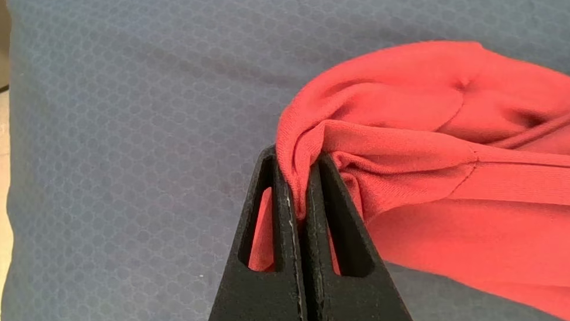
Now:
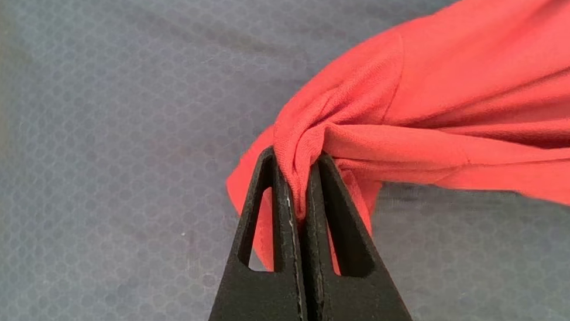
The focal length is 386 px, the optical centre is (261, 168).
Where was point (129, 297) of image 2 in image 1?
out of view
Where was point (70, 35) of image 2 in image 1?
[82, 76]
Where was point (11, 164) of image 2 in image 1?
[32, 207]
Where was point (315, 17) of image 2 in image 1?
[325, 45]
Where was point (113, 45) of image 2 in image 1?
[124, 84]
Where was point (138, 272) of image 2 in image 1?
[159, 314]
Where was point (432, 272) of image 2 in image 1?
[460, 310]
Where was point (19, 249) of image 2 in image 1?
[43, 292]
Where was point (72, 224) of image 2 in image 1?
[92, 266]
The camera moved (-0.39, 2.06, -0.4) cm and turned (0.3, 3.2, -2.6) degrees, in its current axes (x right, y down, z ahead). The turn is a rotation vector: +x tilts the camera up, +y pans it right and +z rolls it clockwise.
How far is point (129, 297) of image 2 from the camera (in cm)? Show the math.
Match in image 1: out of view, so can't triangulate
Depth by eye ≈ 20.0 cm
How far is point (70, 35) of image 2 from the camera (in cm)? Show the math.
Match in image 1: (82, 76)
Lens distortion: small
Without the rotation = (82, 76) rotated by (-0.3, -3.2, 2.6) degrees = (60, 67)
Disparity in y = 67 - 35 = 32 px
Pixels from centre = 67 - 168 = -101 px
Depth = (focal length × move down - pixels from centre × move ahead) / disparity = (386 × 2.06 - (-101) × (-0.4)) / 32 = (795.16 - 40.4) / 32 = 754.76 / 32 = 23.6 cm
